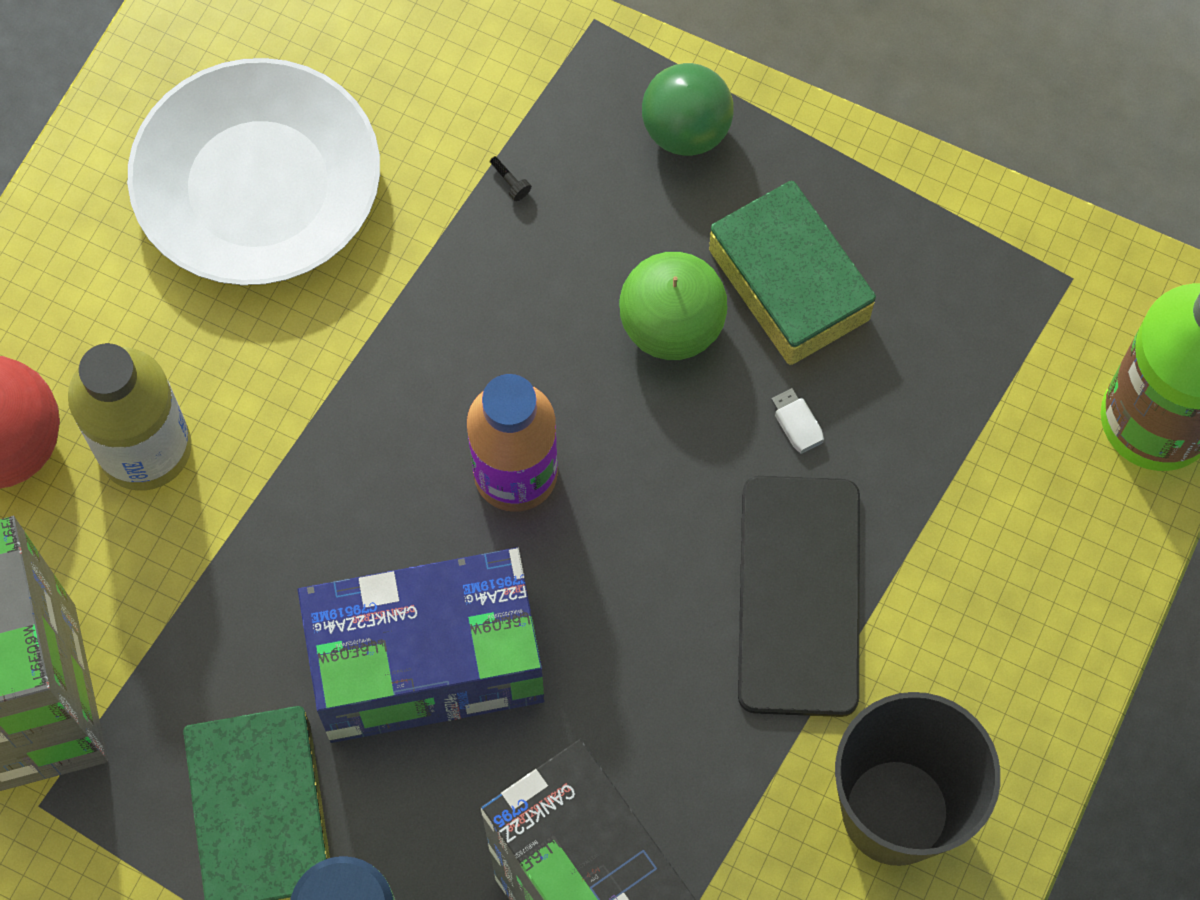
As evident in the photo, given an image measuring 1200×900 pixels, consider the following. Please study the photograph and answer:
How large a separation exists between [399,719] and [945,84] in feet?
2.445

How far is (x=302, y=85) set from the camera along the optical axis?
5.021ft

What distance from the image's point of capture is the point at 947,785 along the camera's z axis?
1377 millimetres

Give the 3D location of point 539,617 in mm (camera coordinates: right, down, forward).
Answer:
(-35, 98, 1429)

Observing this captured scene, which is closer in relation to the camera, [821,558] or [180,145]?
[821,558]

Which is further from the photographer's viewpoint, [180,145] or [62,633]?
[180,145]

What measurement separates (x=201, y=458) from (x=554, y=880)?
0.409 meters

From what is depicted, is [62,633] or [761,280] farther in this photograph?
[761,280]

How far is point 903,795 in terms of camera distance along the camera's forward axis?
1.389 metres

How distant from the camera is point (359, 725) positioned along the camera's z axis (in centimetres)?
137.8

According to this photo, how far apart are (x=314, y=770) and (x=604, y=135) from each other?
443 millimetres

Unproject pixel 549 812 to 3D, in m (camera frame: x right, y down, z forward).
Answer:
(-0.025, 0.176, 1.193)

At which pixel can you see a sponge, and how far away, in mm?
[255,803], 1356 mm

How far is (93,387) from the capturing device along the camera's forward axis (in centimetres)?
134.7

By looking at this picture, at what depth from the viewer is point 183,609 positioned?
1430 mm

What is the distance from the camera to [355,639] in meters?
1.346

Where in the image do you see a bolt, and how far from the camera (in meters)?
(516, 185), 1.511 meters

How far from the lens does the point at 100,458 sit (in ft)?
4.657

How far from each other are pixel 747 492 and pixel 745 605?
0.228 ft
